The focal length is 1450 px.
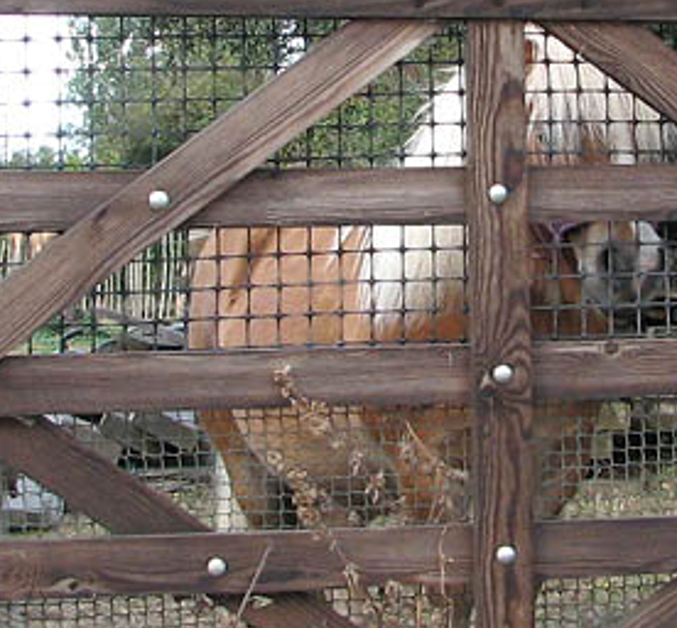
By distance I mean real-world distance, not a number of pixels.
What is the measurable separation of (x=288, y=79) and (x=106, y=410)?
86 cm

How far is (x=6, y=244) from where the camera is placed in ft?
13.3

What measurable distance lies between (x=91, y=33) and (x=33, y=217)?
19.3 inches

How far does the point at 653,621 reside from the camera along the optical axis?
11.6ft

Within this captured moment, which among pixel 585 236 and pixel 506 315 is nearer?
pixel 506 315

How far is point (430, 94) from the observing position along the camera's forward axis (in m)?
3.60

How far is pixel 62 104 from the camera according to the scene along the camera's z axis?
3382mm

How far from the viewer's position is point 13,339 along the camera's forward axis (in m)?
3.18

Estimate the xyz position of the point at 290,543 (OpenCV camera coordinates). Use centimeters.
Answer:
(-11, 53, 337)

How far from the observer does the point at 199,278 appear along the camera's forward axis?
5.54m

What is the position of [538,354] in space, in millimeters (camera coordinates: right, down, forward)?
(475, 96, 3434)

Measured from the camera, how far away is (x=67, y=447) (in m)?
3.31

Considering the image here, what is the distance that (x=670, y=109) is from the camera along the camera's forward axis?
11.2ft

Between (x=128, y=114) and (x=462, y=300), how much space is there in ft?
3.49

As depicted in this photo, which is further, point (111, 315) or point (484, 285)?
point (111, 315)

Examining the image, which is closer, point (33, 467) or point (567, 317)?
point (33, 467)

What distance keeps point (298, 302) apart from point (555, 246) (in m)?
1.45

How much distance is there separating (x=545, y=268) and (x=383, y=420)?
2.03 ft

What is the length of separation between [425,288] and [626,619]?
1.06m

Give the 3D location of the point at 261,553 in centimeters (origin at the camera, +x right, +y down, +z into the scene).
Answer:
(-18, 55, 335)

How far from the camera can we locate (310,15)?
333 cm
